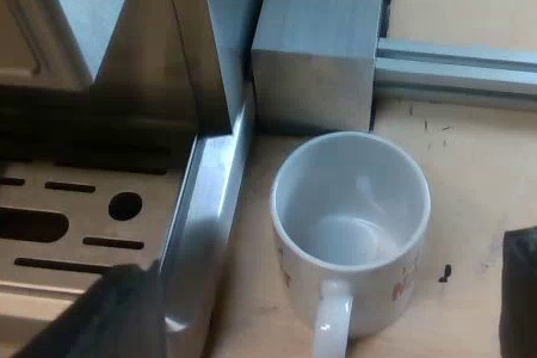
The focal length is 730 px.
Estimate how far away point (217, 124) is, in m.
0.441
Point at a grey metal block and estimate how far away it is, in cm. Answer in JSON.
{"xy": [314, 47], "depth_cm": 44.6}
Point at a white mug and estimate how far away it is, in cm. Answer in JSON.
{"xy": [351, 195], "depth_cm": 43.3}
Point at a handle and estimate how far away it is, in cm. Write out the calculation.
Position in the image: (335, 308)
Endpoints: (314, 336), (346, 340)
Apparent span = sqrt((346 - 314)**2 + (340 - 336)**2) = 32 px
Actual span ~ 1.5 cm
Depth = focal length * actual span / apparent span = 730 * 1.5 / 32 = 34.2 cm
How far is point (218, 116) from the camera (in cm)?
43.5
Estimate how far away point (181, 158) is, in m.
0.430
